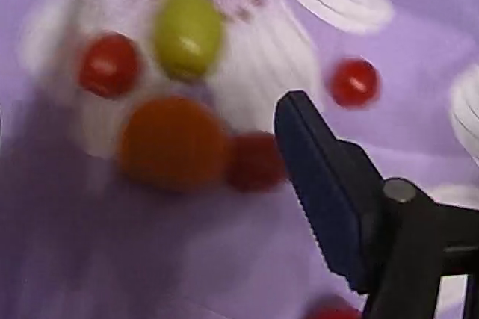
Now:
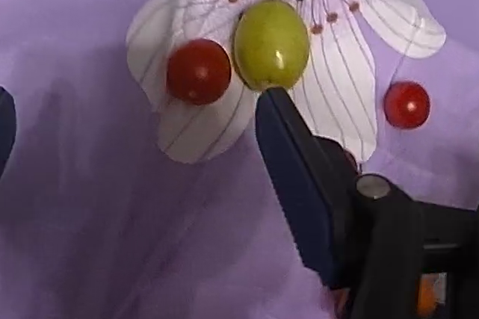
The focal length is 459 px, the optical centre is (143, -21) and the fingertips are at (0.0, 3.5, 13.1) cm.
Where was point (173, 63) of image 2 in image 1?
[83, 59]
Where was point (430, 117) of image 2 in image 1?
[382, 93]
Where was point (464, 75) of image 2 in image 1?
[418, 46]
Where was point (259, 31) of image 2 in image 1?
[171, 19]
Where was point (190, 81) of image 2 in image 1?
[95, 75]
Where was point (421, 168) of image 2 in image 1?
[377, 146]
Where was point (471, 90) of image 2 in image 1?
[428, 61]
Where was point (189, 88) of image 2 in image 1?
[97, 82]
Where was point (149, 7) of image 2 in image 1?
[54, 7]
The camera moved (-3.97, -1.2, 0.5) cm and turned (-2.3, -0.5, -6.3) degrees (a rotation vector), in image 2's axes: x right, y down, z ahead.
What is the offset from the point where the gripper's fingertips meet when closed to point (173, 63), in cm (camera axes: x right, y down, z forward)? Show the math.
Same point in image 1: (83, 59)
Lens distortion: small
Without the rotation = (83, 59) rotated by (2.3, 0.5, 6.3) degrees = (80, 33)
Shift in x = 80 - 173 = -93 px
Pixels from centre = 80 - 143 = -63 px
Depth = (focal length × move right - pixels from centre × move ahead) / shift = (459 × (-3.97) - (-63) × 0.5) / (-93) = (-1822.23 - (-31.5)) / (-93) = -1790.73 / (-93) = 19.3 cm
Right of the camera = (x - centre x) × depth / focal length = (173 - 143) × 19.3 / 459 = 1.3 cm
Down from the camera = (y - centre y) × depth / focal length = (63 - (-21)) × 19.3 / 459 = 3.5 cm
From the fingertips = (right, down, depth) - fingertips = (1.3, 3.5, 19.3) - (0.0, 3.5, 13.1) = (1.3, 0.0, 6.2) cm
If I closed now, would that point be between the fingertips? no
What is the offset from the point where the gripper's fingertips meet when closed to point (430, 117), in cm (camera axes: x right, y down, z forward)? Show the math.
Same point in image 1: (382, 93)
Lens distortion: too large to triangulate
Estimated depth ≈ 23.1 cm
Right of the camera ≈ 17.5 cm
Down from the camera ≈ 8.4 cm
From the fingertips = (right, down, depth) - fingertips = (17.5, 8.4, 23.1) - (0.0, 3.5, 13.1) = (17.5, 4.9, 10.0) cm
If I closed now, would that point be between the fingertips? no
